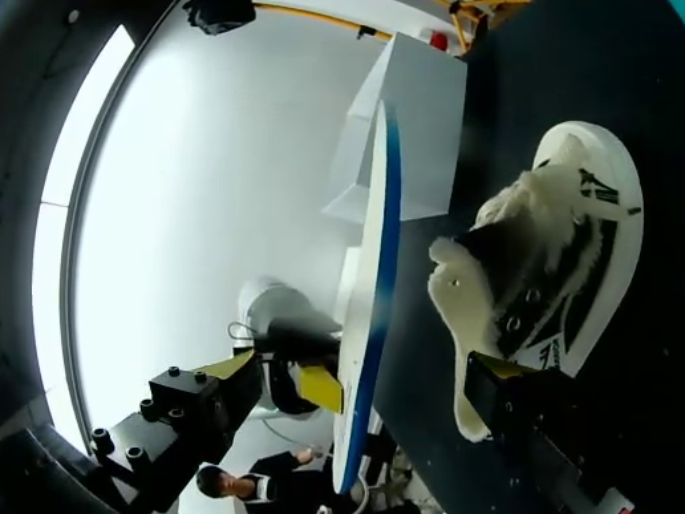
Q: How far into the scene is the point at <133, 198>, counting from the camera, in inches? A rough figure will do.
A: About 54 inches.
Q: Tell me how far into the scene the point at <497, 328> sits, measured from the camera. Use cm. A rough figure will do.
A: 13 centimetres.
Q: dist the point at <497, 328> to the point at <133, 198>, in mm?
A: Just about 1905 millimetres.
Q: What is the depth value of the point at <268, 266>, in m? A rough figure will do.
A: Roughly 1.54 metres.
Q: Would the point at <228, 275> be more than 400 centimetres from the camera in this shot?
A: No.
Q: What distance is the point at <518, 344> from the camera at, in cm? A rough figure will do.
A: The point at <518, 344> sits about 13 centimetres away.
